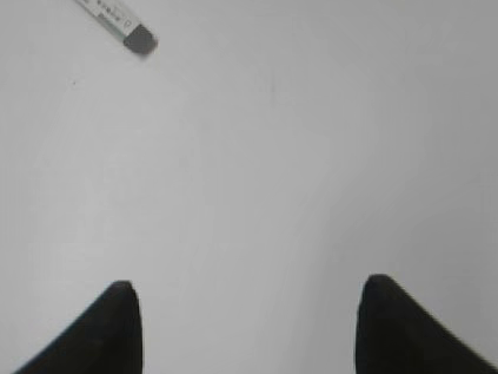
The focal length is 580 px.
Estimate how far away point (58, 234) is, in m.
0.337
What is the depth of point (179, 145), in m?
0.341
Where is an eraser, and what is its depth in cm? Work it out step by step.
Pixel: (111, 12)
Edge pixels: (100, 23), (120, 1)
Apparent span = sqrt((120 - 100)**2 + (23 - 1)**2) = 30 px
True span ~ 1.7 cm
Depth = focal length * true span / apparent span = 580 * 1.7 / 30 = 32.9 cm
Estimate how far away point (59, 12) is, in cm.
34.3
